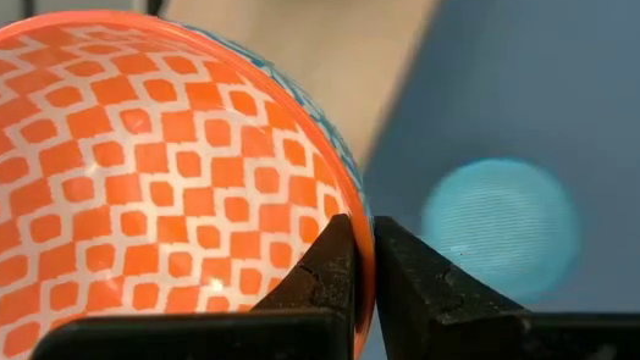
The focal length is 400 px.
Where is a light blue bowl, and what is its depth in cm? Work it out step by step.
Position in the image: (498, 219)
Edges: (441, 181), (571, 262)
Apparent size = sqrt((571 - 441)**2 + (262 - 181)**2) = 153 px
Actual size ~ 12.5 cm
Distance from the camera = focal length * actual size / apparent size = 400 * 12.5 / 153 = 32.7 cm
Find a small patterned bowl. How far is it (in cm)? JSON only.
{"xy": [145, 178], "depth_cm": 15.0}
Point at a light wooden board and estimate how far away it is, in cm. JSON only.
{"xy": [332, 22], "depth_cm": 27.4}
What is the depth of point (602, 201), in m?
0.375
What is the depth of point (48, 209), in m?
0.140
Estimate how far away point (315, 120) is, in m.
0.089
